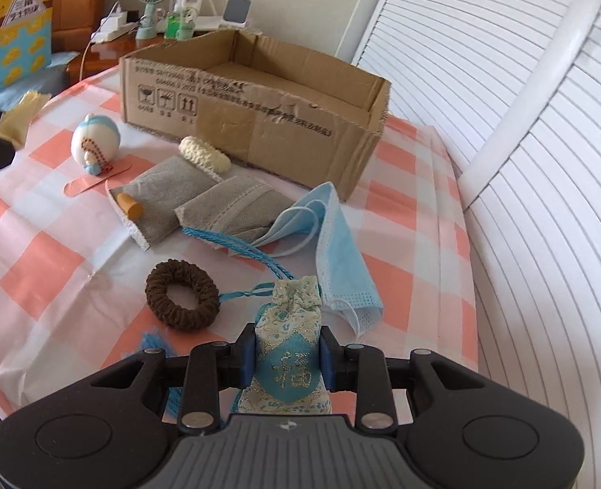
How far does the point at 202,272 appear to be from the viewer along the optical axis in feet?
0.563

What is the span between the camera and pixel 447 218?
31.0 centimetres

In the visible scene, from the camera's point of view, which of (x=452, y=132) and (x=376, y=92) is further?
(x=452, y=132)

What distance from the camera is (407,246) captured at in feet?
0.845

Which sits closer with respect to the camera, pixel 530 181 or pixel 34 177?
pixel 34 177

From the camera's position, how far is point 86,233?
6.91 inches

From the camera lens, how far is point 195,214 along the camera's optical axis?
0.189 metres

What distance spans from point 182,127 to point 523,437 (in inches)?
11.73

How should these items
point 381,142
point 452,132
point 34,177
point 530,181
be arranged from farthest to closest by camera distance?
point 452,132
point 381,142
point 530,181
point 34,177

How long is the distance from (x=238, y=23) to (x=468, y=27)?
537 millimetres

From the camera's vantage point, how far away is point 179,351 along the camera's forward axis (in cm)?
14.9

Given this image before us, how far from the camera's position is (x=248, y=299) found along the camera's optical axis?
0.184 meters

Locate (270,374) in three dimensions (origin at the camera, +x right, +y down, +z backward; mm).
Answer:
(-13, 55, -121)

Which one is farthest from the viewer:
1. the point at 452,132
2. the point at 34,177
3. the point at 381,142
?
the point at 452,132

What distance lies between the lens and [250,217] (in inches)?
7.75

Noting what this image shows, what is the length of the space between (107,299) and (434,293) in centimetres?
23.9

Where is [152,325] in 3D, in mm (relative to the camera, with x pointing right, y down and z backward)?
(-84, 45, -153)

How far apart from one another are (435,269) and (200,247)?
0.195m

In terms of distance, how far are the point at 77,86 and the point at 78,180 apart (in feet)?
0.736

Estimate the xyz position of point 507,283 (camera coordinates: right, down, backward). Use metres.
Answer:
(0.255, 0.044, -0.310)

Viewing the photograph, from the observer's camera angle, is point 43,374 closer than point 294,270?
Yes

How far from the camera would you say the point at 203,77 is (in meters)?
0.210
